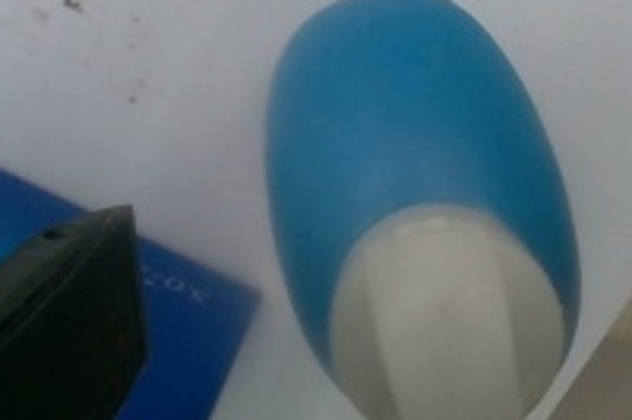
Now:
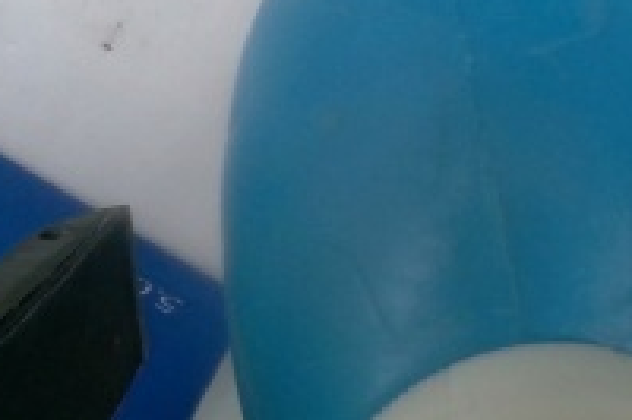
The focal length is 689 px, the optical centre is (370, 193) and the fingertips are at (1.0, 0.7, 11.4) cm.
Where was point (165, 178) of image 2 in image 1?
[187, 198]
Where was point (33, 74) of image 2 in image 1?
[76, 127]
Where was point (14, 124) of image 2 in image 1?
[65, 168]
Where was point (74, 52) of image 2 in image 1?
[107, 107]
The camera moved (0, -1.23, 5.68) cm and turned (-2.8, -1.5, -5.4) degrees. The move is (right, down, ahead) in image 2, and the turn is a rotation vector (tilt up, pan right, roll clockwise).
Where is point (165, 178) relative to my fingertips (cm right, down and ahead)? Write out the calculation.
Match in image 1: (187, 198)
Lens distortion: small
Without the rotation = (187, 198) rotated by (2.8, 1.5, 5.4) degrees = (208, 148)
Disparity in x = 208 − 165 = 43 px
Pixels from centre = 208 − 370 = -162 px
Depth = (focal length × move right − pixels from centre × move ahead) / disparity = (689 × 0 − (-162) × 5.68) / 43 = (0 − (-920.16)) / 43 = 920.16 / 43 = 21.4 cm
Right of the camera = (x − centre x) × depth / focal length = (165 − 370) × 21.4 / 689 = -6.4 cm
Down from the camera = (y − centre y) × depth / focal length = (178 − 193) × 21.4 / 689 = -0.5 cm
From the fingertips = (right, down, depth) − fingertips = (-6.4, -0.5, 21.4) − (1.0, 0.7, 11.4) = (-7.4, -1.2, 10.0) cm
Would closing now pinch that exact spot? no
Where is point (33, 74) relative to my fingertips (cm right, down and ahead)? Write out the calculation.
Match in image 1: (76, 127)
Lens distortion: small
Without the rotation = (76, 127) rotated by (2.8, 1.5, 5.4) degrees = (104, 67)
Disparity in x = 104 − 33 = 71 px
Pixels from centre = 104 − 370 = -266 px
Depth = (focal length × move right − pixels from centre × move ahead) / disparity = (689 × 0 − (-266) × 5.68) / 71 = (0 − (-1510.88)) / 71 = 1510.88 / 71 = 21.3 cm
Right of the camera = (x − centre x) × depth / focal length = (33 − 370) × 21.3 / 689 = -10.4 cm
Down from the camera = (y − centre y) × depth / focal length = (74 − 193) × 21.3 / 689 = -3.7 cm
From the fingertips = (right, down, depth) − fingertips = (-10.4, -3.7, 21.3) − (1.0, 0.7, 11.4) = (-11.4, -4.4, 9.9) cm
Would closing now pinch that exact spot? no
